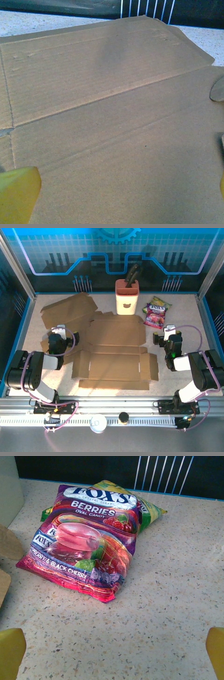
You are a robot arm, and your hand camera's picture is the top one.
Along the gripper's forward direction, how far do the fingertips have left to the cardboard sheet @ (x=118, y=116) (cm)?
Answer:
Roughly 10.3 cm.
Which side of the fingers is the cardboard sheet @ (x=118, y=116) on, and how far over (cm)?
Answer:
Left: 1.3 cm.
